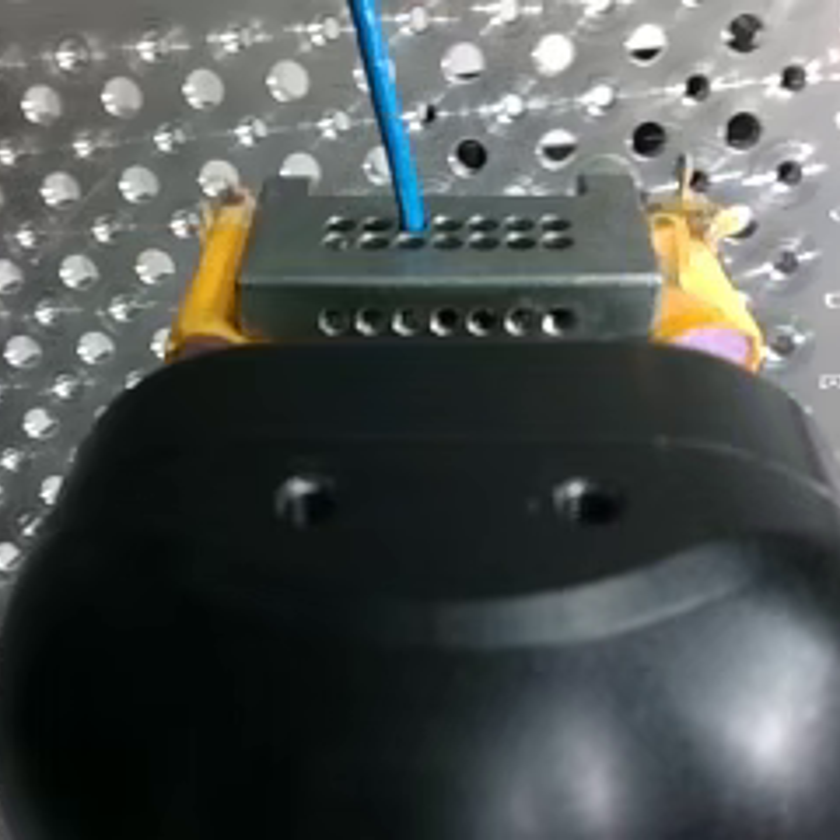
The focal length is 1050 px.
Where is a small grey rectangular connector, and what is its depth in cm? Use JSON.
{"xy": [530, 267], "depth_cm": 12.0}
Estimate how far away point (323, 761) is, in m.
0.07
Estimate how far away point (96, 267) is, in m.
0.27
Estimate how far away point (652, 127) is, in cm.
23.9
